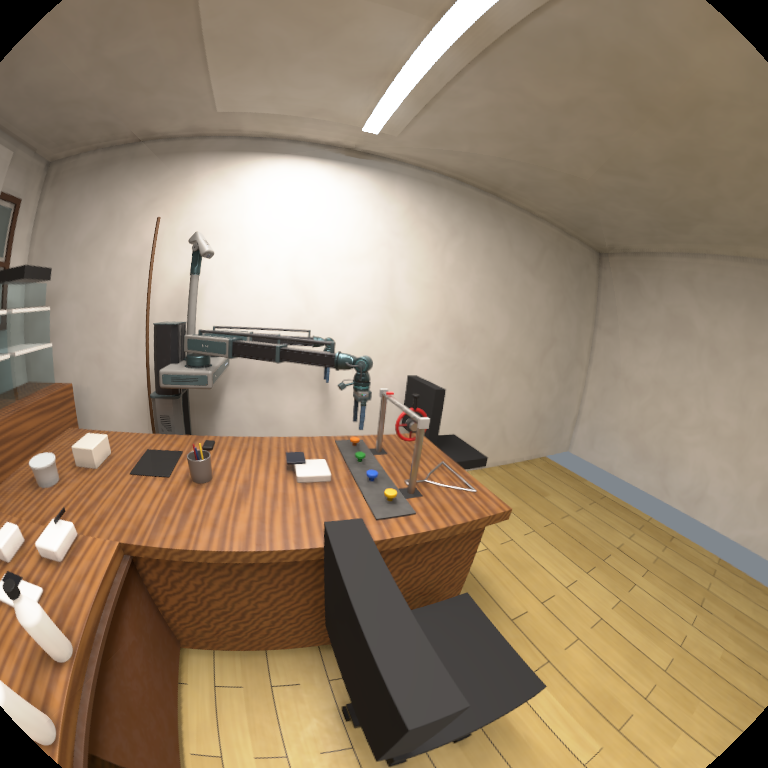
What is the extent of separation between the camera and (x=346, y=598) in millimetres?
387

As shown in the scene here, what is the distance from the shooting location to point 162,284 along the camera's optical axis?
158.2 cm

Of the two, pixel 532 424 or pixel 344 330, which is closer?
pixel 344 330

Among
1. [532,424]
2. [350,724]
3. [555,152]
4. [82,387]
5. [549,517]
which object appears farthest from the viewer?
[532,424]

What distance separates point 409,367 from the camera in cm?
237.0

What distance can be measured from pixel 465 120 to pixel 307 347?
6.043 ft

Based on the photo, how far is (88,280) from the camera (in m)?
1.328

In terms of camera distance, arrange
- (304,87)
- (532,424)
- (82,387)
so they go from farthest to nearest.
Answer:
(532,424) > (82,387) > (304,87)

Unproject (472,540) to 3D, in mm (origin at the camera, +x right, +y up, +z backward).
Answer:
(338, -598, -1015)

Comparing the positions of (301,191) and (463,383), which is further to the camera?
(463,383)

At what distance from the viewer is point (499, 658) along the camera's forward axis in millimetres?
546

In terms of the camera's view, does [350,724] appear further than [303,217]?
No

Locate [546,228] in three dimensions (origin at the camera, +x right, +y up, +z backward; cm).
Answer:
(170.2, 162.9, -255.4)

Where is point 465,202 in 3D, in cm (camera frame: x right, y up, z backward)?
(69.5, 154.8, -219.2)

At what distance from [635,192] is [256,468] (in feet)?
9.813

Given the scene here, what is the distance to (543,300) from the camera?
2.730m

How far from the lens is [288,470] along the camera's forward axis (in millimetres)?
1107

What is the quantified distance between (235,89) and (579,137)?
78.18 inches

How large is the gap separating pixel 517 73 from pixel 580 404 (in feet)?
12.082

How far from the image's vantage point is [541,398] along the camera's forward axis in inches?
119.44

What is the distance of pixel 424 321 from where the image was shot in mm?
2322

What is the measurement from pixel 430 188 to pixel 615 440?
337.9 centimetres

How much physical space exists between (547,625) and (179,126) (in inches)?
148.51
